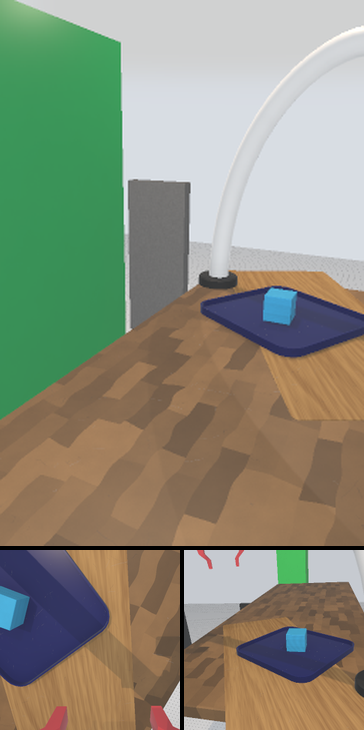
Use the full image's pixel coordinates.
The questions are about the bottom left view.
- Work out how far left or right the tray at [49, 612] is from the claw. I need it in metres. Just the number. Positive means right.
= -0.102
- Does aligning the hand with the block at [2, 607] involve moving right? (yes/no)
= no
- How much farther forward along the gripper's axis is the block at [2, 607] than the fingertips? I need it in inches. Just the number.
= 6.8
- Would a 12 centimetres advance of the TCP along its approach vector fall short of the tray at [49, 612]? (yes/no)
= yes
